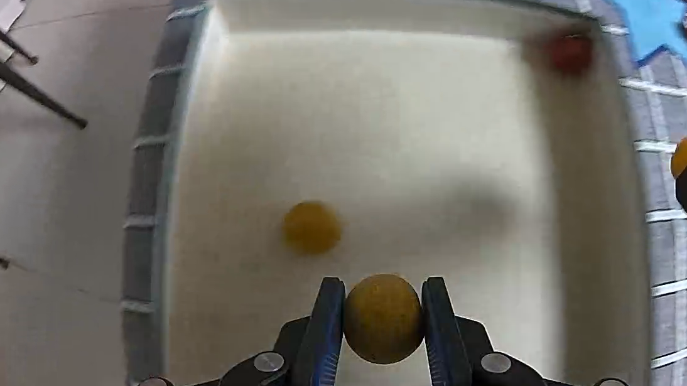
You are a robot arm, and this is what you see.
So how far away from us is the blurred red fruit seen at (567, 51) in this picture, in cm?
18.7 centimetres
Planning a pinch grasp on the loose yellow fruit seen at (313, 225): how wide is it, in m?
0.025 metres
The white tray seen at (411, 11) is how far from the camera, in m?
0.183 metres
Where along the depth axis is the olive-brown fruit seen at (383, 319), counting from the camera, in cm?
10.3 centimetres
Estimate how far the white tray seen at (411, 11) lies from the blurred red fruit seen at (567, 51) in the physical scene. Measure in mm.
88 millimetres
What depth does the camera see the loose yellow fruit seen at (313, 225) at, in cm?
15.0 centimetres
